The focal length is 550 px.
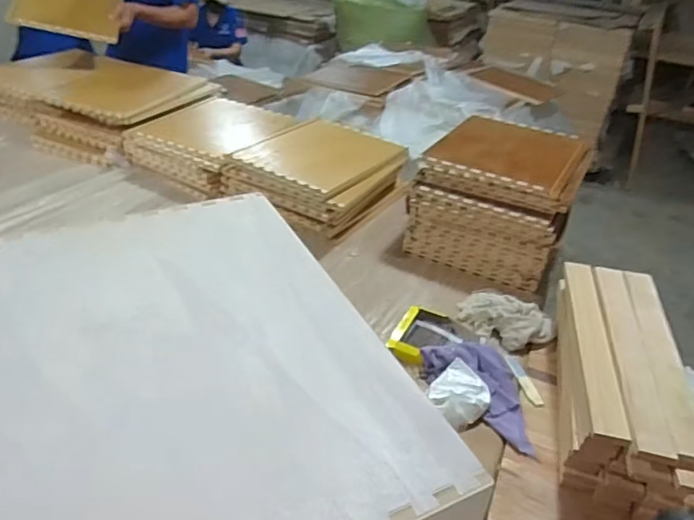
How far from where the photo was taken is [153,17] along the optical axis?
1.774m

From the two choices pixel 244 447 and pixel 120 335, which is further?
pixel 120 335

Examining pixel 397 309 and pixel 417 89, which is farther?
pixel 417 89

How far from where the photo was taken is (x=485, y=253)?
3.500 ft

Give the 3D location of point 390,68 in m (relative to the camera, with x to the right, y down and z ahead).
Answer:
(0.169, -0.746, 2.152)

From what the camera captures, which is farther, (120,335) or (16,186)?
(16,186)

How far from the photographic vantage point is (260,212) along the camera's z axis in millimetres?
557

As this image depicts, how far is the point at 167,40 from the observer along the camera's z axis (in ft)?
6.449

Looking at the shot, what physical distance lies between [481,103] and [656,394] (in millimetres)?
1474

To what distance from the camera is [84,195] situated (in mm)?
1227

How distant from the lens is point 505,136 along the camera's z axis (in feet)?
4.034

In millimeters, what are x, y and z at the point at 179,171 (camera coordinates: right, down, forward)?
(-384, -204, 1272)

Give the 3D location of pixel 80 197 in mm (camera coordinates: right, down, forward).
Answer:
(-586, -138, 1220)

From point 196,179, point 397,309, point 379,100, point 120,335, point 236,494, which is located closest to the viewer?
point 236,494

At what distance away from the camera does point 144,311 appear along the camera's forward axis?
1.388ft

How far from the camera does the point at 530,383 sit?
0.864 metres

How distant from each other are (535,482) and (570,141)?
2.783ft

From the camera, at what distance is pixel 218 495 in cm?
31.3

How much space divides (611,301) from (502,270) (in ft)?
0.882

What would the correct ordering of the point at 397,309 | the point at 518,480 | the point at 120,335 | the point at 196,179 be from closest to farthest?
the point at 120,335 → the point at 518,480 → the point at 397,309 → the point at 196,179

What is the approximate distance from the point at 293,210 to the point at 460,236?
0.342 metres

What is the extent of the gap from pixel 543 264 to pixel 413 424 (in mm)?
743

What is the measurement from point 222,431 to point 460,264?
823 millimetres
